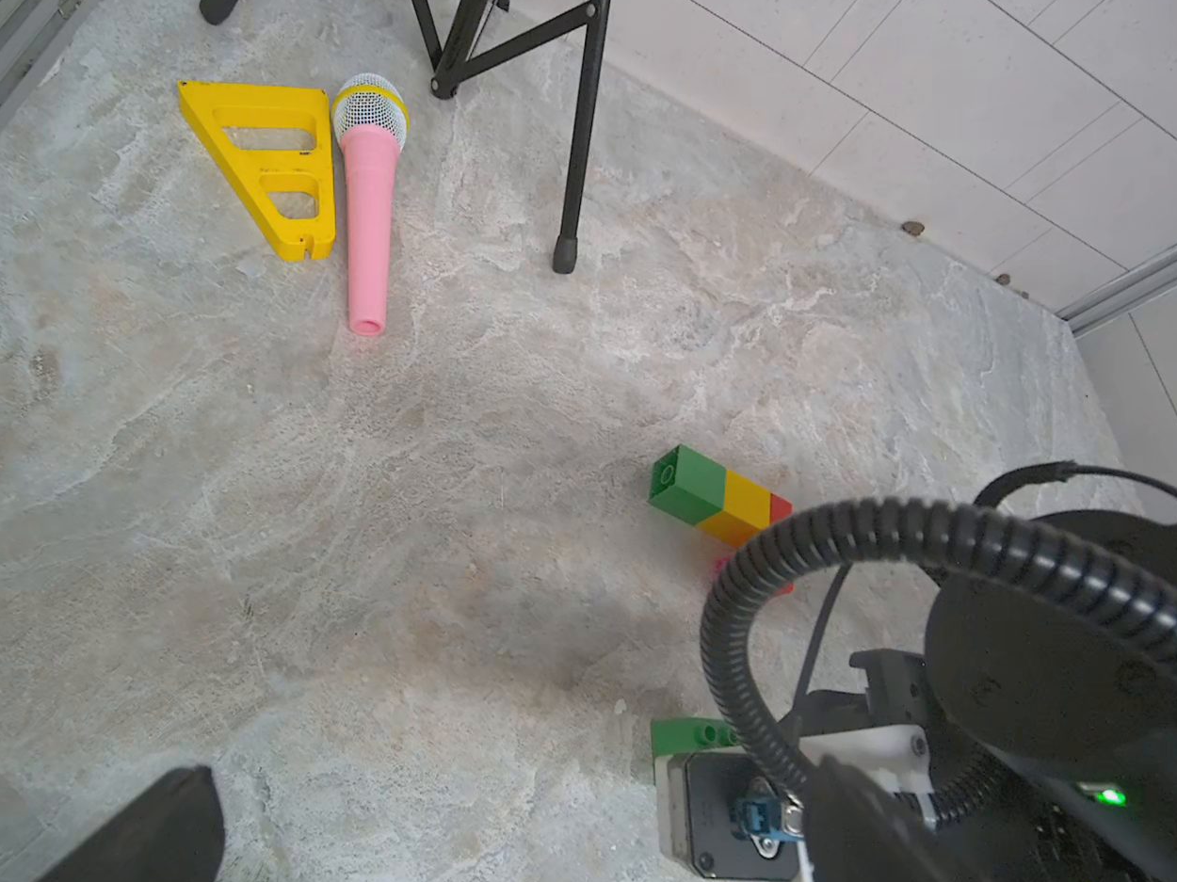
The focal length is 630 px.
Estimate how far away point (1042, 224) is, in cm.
75.6
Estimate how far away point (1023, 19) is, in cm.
59.4
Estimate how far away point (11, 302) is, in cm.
31.3
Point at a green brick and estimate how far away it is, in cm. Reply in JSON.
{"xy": [687, 479], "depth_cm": 40.6}
